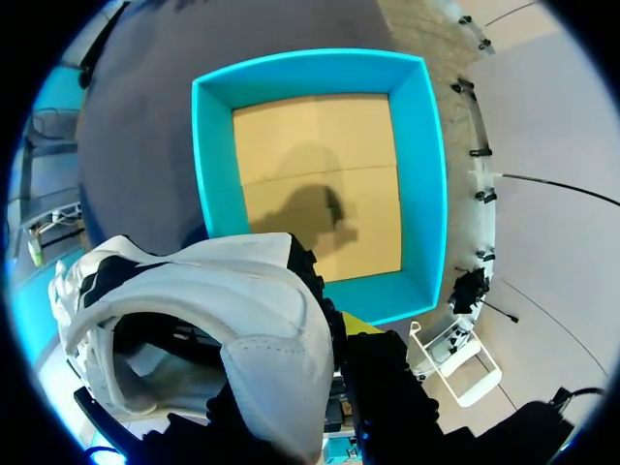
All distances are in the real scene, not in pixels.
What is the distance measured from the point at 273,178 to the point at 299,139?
8.2 centimetres

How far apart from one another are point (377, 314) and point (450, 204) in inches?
49.70

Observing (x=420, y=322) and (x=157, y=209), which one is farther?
(x=420, y=322)

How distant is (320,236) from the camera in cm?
37.1

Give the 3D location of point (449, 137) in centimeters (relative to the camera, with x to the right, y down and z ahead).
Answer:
(83.8, -67.8, 105.7)

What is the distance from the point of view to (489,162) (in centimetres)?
106.0

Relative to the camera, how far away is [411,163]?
0.947 ft

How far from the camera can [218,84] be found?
18.3 centimetres

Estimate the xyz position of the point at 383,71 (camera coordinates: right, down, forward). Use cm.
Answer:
(8.4, -23.7, 20.8)

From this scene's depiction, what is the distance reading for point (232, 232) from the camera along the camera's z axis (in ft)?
0.896

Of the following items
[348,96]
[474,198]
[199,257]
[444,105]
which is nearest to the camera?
[199,257]

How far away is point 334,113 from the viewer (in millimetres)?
306

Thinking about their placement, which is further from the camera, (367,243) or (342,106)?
(367,243)

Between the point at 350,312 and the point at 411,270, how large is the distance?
143 millimetres

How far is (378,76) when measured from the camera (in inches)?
8.87

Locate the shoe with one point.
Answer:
(242, 300)

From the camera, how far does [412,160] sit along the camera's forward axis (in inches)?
11.15

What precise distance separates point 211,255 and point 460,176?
1520 millimetres
